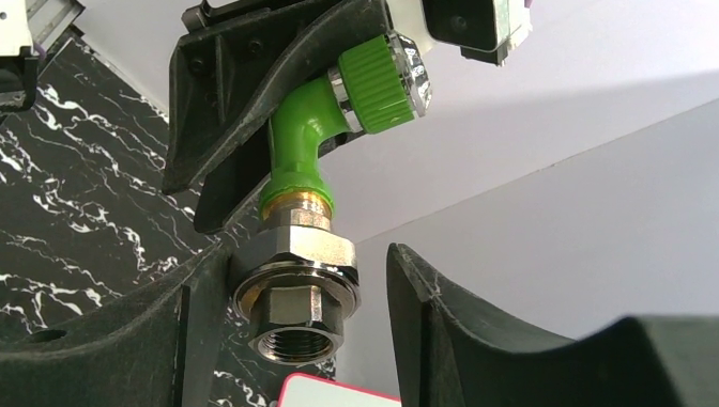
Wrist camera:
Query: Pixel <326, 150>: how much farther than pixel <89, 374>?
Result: About 16.6 cm.
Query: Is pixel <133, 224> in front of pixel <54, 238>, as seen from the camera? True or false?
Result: False.
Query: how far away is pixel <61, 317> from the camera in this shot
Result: About 50.8 cm.
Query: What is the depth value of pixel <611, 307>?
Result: About 74.3 cm.
